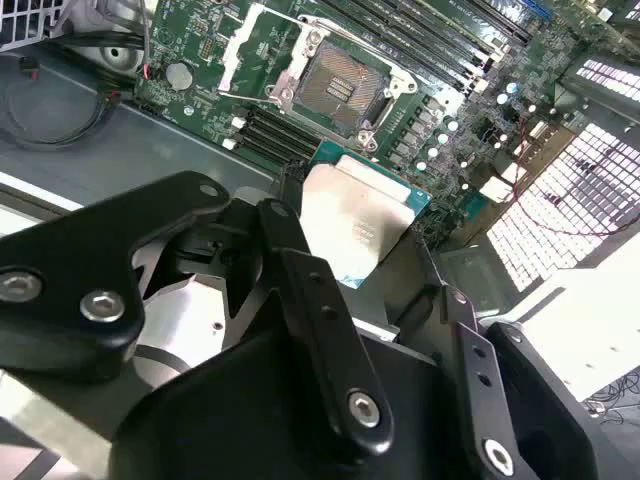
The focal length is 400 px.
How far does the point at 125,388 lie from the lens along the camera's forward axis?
64mm

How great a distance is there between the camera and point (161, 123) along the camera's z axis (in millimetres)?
322

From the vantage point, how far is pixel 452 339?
0.10m

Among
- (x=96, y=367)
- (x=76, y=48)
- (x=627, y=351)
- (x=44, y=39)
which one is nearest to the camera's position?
(x=96, y=367)

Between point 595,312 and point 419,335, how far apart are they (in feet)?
1.56

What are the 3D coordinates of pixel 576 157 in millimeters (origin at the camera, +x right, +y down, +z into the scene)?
(185, -58, 282)

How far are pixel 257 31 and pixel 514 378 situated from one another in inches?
11.00

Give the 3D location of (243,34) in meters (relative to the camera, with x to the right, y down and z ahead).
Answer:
(-0.046, -0.125, 0.241)

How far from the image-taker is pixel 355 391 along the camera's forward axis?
6.4 cm

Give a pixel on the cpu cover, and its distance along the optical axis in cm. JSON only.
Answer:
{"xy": [232, 49], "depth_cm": 24.4}

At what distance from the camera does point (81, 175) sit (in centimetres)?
23.4

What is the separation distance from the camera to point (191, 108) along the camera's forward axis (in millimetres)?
319

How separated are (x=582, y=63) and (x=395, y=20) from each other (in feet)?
0.46

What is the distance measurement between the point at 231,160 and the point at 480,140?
21.0 cm

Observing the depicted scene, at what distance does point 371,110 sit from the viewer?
1.036ft

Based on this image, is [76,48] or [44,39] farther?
[76,48]

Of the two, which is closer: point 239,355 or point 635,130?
point 239,355

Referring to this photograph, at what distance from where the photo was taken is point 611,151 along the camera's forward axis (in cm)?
25.6
